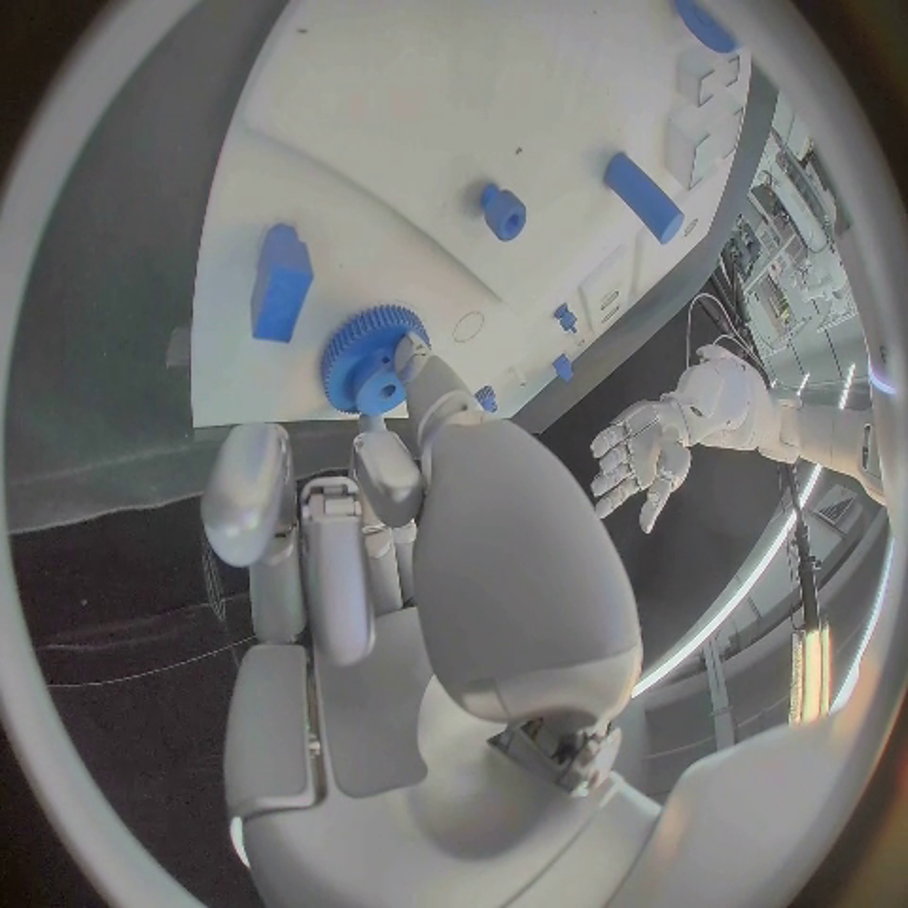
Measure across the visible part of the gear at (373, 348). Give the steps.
Real size ~ 5.5 cm
Opposite edges: (350, 412), (390, 304)
Size in the image = sqrt((390 - 350)**2 + (412 - 304)**2) = 115 px
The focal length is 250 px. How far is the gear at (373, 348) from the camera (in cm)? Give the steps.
Distance = focal length * real size / size in the image = 250 * 5.5 / 115 = 12.0 cm
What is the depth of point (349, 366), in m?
0.114
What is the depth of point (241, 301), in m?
0.070
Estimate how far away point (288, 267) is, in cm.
5.2
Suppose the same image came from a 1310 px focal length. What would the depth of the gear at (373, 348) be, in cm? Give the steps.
Distance = focal length * real size / size in the image = 1310 * 5.5 / 115 = 62.7 cm
